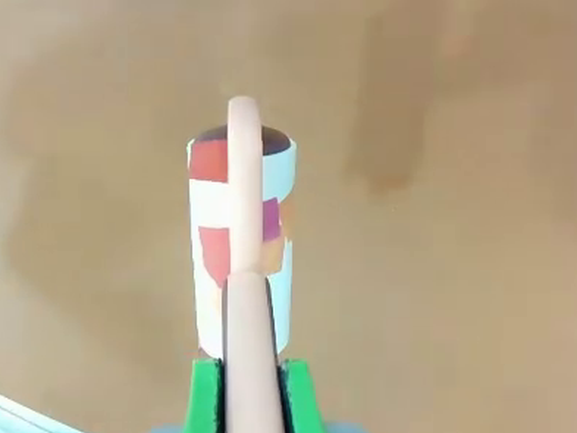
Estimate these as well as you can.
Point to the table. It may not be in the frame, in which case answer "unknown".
504,188
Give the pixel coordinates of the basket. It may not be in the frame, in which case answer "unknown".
unknown
